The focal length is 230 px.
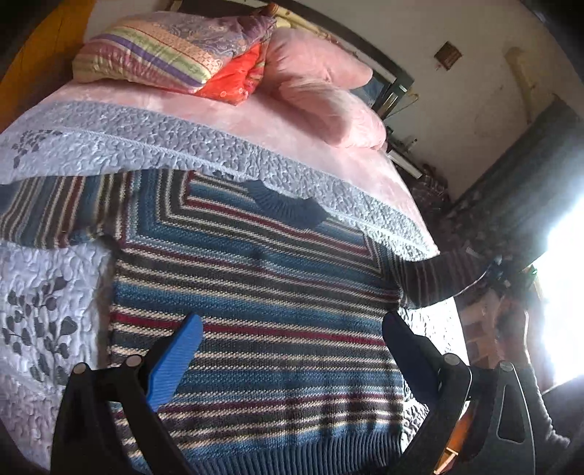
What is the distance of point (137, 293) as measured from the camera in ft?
0.750

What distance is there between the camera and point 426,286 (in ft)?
1.526

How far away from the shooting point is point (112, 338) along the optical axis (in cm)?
18.2

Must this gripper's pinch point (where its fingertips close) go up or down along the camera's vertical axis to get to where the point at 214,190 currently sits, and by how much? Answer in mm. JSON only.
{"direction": "up", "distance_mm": 140}

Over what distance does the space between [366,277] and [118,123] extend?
0.679 metres

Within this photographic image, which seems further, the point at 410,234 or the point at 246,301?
the point at 410,234

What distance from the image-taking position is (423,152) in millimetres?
1874

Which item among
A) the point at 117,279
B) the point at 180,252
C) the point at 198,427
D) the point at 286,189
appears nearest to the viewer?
the point at 198,427

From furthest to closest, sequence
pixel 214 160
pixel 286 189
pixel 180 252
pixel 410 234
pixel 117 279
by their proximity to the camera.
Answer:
pixel 410 234
pixel 286 189
pixel 214 160
pixel 180 252
pixel 117 279

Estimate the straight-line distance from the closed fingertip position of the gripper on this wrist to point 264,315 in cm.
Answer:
19.8

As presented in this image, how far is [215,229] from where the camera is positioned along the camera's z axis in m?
0.345

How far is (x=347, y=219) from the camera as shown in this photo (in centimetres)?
57.2

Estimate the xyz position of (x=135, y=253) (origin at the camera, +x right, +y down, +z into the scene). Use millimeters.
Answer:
(-210, 7, 246)

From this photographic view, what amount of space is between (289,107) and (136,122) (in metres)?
0.642

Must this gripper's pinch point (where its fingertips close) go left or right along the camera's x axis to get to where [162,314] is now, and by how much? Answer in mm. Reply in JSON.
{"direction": "left", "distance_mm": 161}

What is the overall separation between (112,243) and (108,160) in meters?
0.193

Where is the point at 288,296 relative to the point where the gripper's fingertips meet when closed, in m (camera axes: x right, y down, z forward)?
(-0.006, 0.041, 0.223)

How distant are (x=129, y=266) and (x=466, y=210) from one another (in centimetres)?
293.6

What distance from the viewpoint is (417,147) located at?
1.832 metres

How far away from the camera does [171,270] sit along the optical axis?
0.887ft

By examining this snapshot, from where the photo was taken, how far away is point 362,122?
29.66 inches

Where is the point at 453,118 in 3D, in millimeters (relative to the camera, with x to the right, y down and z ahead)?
(1602, -1285, 1505)

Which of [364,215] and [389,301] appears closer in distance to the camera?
[389,301]

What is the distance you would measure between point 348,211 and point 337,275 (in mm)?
233

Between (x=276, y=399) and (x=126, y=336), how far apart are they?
20.9 cm

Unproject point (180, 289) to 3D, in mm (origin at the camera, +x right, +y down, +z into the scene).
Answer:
(-147, 54, 267)
